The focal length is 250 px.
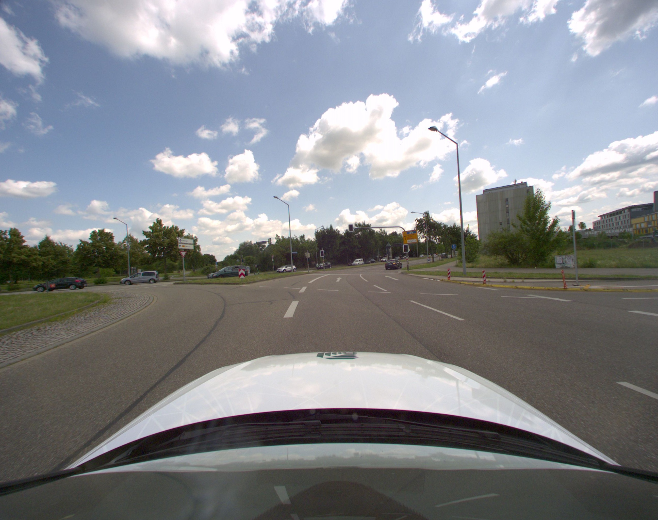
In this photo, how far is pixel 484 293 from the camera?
9.35 meters

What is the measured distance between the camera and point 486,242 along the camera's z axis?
81.2 ft

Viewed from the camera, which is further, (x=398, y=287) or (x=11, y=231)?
(x=11, y=231)

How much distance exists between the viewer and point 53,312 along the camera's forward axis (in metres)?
8.23

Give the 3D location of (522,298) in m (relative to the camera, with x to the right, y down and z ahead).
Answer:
(6.16, 1.28, 8.04)

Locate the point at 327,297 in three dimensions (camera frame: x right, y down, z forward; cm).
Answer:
(-25, 160, 1032)

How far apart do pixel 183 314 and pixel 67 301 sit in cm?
768

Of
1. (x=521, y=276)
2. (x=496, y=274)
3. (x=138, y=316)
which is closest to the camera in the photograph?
(x=138, y=316)

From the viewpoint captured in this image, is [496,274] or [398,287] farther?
[496,274]

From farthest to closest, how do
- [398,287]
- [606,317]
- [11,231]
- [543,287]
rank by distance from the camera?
[11,231], [398,287], [543,287], [606,317]

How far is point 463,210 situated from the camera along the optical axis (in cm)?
1781

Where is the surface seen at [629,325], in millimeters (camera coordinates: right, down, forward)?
(5728, 1277, 4764)

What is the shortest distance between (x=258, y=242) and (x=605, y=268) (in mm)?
40696

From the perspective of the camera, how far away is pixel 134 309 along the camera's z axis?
365 inches

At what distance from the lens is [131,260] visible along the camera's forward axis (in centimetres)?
4678

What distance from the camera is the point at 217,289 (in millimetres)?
16542

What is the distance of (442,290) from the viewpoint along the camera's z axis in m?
10.7

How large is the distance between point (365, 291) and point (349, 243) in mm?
60340

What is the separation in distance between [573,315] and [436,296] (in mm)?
3911

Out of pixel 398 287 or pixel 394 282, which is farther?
pixel 394 282

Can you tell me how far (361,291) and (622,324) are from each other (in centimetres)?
802

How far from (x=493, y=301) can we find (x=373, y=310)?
151 inches

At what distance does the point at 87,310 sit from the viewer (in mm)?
9183
